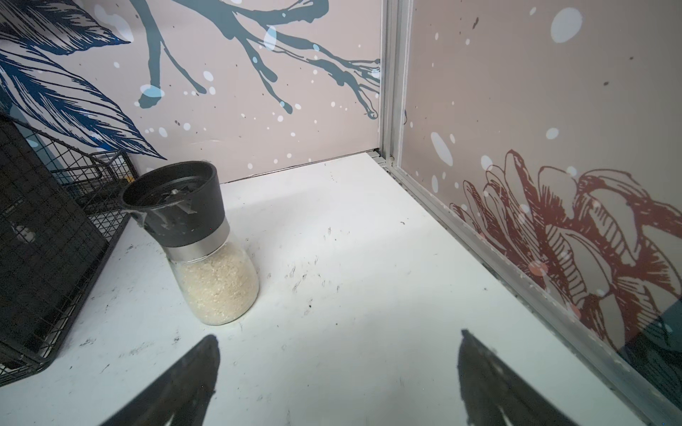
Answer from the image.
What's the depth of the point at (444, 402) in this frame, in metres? 0.169 metres
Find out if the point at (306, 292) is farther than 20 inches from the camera No
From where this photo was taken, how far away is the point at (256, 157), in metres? 0.472 metres
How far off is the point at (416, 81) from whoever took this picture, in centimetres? 40.8 centimetres
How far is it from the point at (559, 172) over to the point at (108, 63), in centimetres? 58.3 centimetres
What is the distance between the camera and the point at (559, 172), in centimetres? 23.4 centimetres
